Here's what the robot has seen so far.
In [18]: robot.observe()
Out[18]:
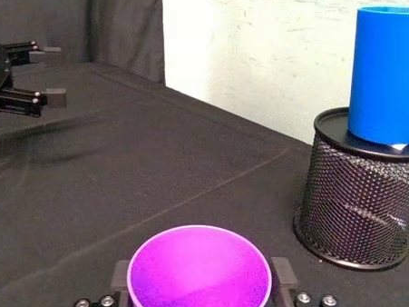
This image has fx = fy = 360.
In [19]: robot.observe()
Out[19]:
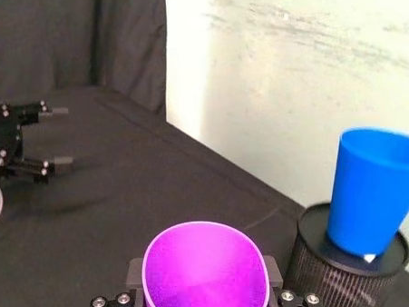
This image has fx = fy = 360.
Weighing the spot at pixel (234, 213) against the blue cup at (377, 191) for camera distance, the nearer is the blue cup at (377, 191).
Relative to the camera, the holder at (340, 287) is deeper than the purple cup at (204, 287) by 9.9cm.
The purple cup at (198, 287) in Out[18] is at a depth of 17.3cm.
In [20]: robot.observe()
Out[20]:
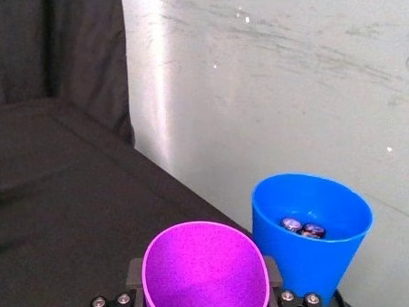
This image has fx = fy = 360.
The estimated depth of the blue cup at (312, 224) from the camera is 22.9cm.
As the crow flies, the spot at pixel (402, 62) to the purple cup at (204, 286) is 47.3cm.
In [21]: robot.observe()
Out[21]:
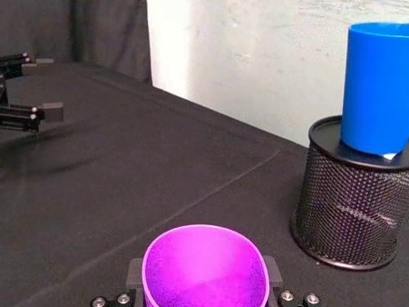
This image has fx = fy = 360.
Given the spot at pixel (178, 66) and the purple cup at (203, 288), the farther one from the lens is the spot at pixel (178, 66).
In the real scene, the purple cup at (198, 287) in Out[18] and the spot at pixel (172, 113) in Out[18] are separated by 40.8cm, point to point.
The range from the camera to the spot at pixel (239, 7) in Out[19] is 86.2cm.
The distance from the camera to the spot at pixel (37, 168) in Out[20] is 53.6cm.
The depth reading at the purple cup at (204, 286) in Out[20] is 17.3cm.
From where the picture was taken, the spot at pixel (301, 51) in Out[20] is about 63.0cm away.
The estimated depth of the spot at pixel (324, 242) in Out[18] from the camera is 28.3cm.
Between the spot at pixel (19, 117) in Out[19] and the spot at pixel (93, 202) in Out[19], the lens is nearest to the spot at pixel (19, 117) in Out[19].
